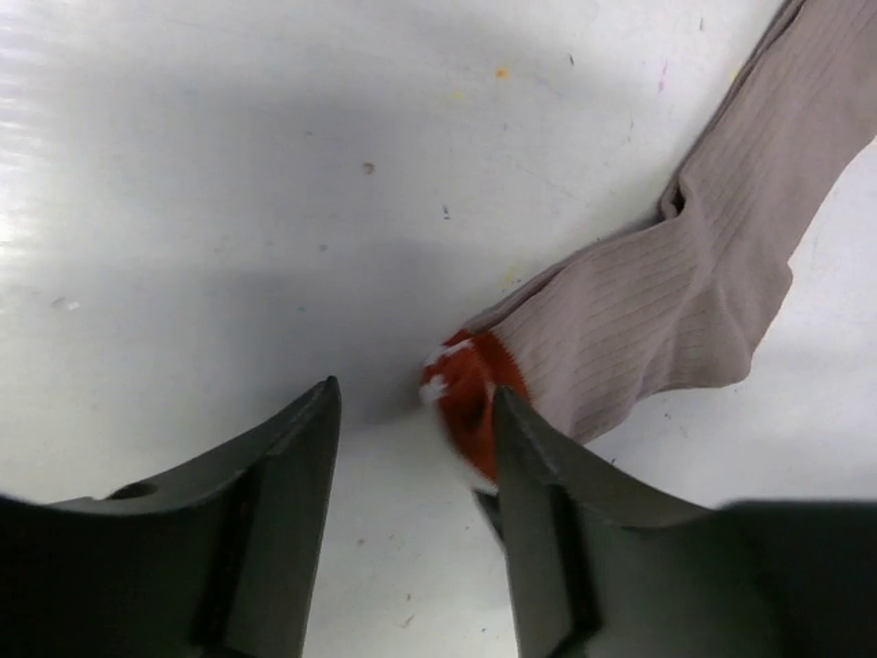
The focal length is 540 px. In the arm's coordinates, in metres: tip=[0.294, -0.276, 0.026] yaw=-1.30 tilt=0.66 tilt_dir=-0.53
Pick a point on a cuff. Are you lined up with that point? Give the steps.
Cuff: pixel (473, 398)
Spot straight below the gripper: (391, 371)
Gap right in the image ≈ 0.019 m
Gap up in the image ≈ -0.006 m
Image right, in the arm's axes = (cos(yaw), sin(yaw)) = (cos(-1.30), sin(-1.30)) = (0.267, -0.964)
Image up, in the arm's axes = (-sin(yaw), cos(yaw)) = (0.964, 0.267)
Move = gap right × image right + gap up × image up = 0.019 × (0.267, -0.964) + (-0.006) × (0.964, 0.267) = (-0.001, -0.020) m
Goal = tip + move = (0.294, -0.276) + (-0.001, -0.020) = (0.293, -0.296) m
Length of the move = √((-0.001)² + (-0.020)²) = 0.02002 m
Lined up (within 0.02 m)? 0.02002 ≥ 0.02, so no
